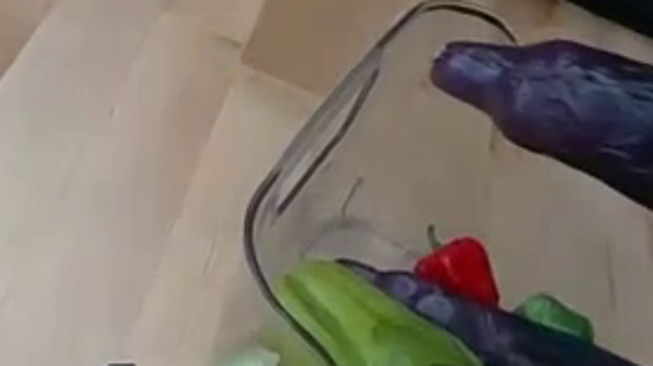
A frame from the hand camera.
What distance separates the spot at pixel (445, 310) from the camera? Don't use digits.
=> Twenty-eight centimetres.
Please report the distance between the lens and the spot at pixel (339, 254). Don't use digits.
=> Thirty-three centimetres.
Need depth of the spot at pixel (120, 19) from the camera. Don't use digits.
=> Thirty-seven centimetres.
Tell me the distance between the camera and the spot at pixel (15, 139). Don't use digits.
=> Thirty centimetres.
